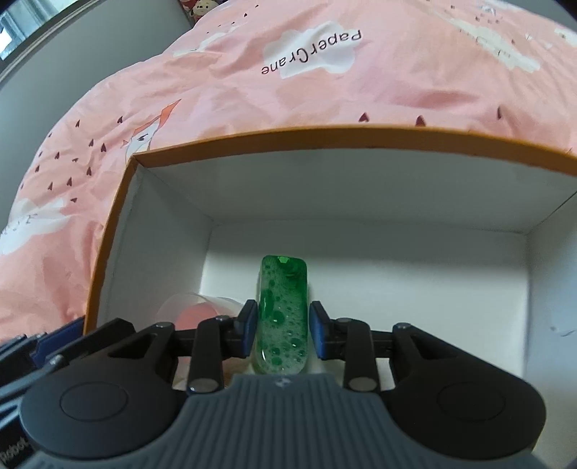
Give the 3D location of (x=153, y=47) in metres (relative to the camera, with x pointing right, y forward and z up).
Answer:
(-0.826, 1.231, 1.241)

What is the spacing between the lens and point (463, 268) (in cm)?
17.9

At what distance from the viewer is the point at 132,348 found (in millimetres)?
74

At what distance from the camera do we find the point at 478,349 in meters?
0.157

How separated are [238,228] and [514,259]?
0.815 feet

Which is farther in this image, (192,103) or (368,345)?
(192,103)

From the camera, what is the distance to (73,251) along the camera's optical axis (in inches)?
10.17

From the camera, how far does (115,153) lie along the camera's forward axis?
34.2 centimetres

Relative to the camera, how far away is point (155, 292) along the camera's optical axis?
0.597ft

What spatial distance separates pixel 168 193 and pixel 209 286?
3.61 inches

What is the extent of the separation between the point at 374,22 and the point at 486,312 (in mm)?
386

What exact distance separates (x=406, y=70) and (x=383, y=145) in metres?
0.233

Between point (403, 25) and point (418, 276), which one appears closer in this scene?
point (418, 276)

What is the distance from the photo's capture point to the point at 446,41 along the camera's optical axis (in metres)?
0.243

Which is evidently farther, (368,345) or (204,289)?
(204,289)

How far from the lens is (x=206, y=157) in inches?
5.87

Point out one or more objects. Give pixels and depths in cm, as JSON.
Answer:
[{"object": "cup", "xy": [194, 310], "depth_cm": 18.1}, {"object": "box", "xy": [324, 138], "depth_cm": 12.2}]

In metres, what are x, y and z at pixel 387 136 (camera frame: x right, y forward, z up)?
(0.048, 0.113, 0.049)
